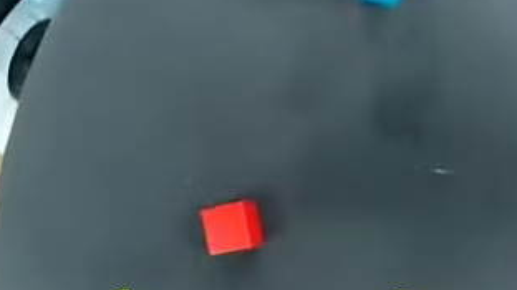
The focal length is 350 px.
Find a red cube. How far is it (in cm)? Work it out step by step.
Position in the image: (231, 229)
Edge pixels: (228, 203), (238, 252)
Apparent span = sqrt((238 - 228)^2 + (252 - 203)^2) = 50 px
True span: about 3.2 cm
Depth = focal length * true span / apparent span = 350 * 3.2 / 50 = 22.4 cm
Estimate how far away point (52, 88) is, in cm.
33.4
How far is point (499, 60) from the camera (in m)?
0.204
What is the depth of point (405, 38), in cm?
22.9
